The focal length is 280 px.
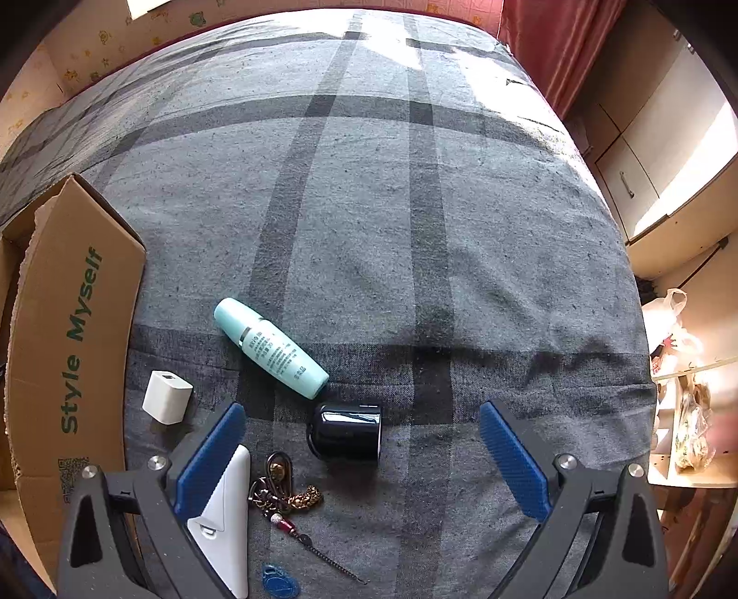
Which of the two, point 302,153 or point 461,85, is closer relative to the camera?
point 302,153

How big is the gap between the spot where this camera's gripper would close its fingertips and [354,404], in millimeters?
26

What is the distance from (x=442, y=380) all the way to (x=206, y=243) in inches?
8.18

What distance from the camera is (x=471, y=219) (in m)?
0.214

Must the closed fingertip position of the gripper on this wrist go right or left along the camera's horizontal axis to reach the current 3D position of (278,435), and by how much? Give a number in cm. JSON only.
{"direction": "left", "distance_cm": 5.6}

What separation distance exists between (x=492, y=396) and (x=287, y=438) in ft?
0.444

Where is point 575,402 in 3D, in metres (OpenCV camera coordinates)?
(0.161, 0.063, 0.166)

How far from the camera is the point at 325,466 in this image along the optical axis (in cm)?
16.1

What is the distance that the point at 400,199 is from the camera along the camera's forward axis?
0.713 feet

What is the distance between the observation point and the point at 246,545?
13.8cm

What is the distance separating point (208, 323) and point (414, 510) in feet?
0.626

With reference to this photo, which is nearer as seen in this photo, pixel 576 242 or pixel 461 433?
pixel 461 433

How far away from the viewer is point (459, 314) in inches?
7.43

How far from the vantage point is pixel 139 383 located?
0.167m

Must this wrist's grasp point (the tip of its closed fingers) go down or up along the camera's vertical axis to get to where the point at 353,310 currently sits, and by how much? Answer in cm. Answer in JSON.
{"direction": "up", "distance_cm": 4.3}

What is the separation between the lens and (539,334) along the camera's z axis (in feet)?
0.603

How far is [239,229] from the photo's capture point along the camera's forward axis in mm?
205

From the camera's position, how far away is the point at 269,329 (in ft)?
0.546

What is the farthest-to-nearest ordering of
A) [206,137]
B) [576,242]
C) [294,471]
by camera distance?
[206,137] → [576,242] → [294,471]

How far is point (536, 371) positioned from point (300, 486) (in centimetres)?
18.0

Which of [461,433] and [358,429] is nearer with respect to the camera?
[358,429]

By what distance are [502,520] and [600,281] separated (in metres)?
0.221

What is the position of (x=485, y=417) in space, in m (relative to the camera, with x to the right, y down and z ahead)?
(0.050, 0.040, 0.104)

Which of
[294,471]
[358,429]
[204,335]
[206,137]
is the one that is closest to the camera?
[358,429]

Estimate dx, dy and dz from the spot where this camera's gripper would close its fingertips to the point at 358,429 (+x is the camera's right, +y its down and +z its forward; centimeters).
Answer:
(-0.4, 2.0, 1.1)

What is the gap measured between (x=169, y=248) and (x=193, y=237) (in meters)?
0.024

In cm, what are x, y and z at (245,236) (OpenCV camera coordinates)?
(-9.3, -6.5, 20.3)
